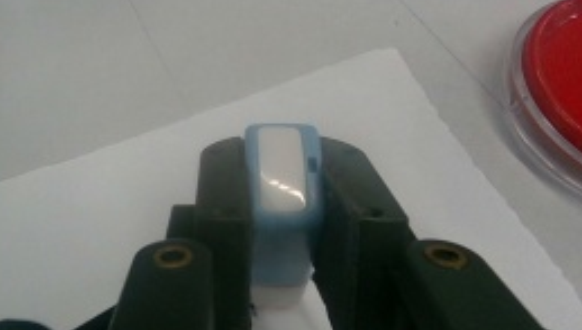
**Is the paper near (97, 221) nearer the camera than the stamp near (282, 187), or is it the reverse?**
stamp

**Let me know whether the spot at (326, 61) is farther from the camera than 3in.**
Yes

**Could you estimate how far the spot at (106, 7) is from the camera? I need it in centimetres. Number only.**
17.6

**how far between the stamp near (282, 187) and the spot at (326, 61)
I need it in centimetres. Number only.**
9.1

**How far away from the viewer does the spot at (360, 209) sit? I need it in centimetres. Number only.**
7.9

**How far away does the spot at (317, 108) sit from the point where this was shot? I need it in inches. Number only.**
6.3

